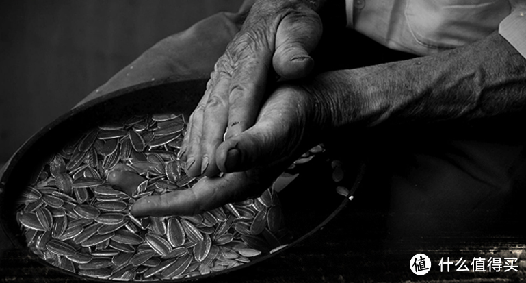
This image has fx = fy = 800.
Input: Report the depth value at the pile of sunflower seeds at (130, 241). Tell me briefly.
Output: Somewhere near 62.3 cm.
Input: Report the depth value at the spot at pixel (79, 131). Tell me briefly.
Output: Somewhere near 70.4 cm.
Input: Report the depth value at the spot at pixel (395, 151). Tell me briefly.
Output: Somewhere near 69.9 cm.
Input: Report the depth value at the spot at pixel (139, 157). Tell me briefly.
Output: Somewhere near 69.0 cm.
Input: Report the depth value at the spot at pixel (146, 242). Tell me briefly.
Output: Somewhere near 62.1 cm.
